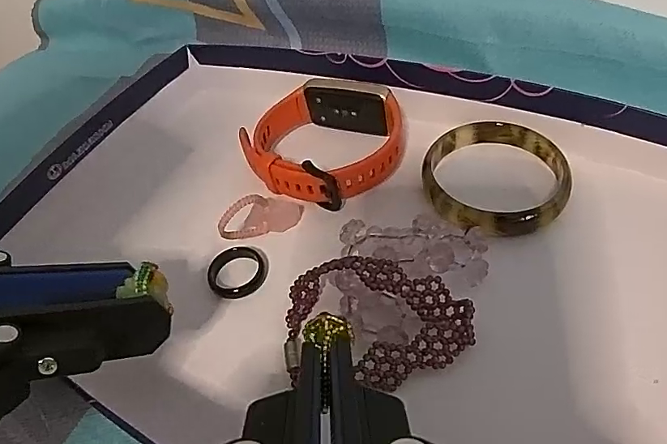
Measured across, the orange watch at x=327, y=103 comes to 6.7 centimetres.
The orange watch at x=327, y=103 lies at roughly 22.6 centimetres from the camera.
